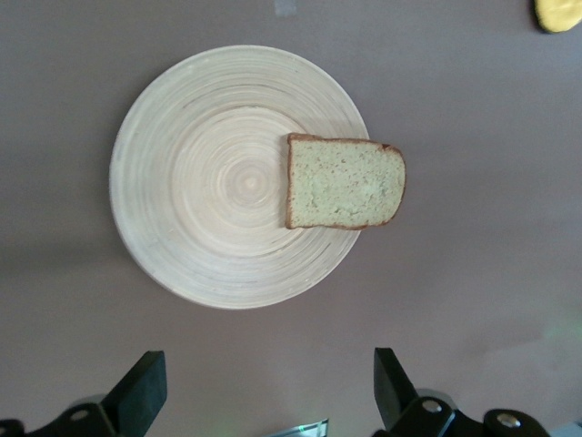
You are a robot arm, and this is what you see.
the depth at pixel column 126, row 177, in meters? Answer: Approx. 0.358 meters.
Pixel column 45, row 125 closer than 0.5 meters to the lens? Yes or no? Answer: Yes.
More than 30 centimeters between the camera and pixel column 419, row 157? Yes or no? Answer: Yes.
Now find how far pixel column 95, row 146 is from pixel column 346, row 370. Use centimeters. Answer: Approx. 50.3 centimeters.
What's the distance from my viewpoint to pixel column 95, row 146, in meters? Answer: Approx. 0.373 meters.
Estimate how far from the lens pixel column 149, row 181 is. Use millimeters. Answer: Approx. 377 millimeters.
